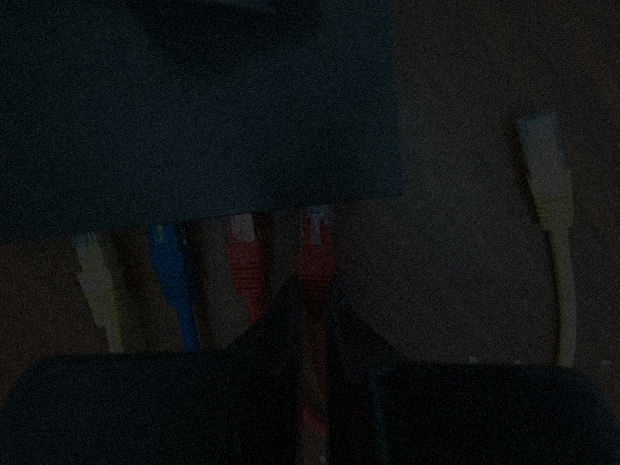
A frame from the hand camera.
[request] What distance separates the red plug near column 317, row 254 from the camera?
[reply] 13.4 cm
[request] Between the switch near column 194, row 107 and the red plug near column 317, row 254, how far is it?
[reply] 6.2 cm
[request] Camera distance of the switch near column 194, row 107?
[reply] 11.5 cm
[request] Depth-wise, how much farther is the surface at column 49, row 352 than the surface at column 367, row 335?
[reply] 8.6 cm
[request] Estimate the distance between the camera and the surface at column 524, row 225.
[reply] 14.9 cm
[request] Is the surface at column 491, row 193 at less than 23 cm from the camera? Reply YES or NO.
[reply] YES
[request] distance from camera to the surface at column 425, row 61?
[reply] 13.4 cm
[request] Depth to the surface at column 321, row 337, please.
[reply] 14.8 cm
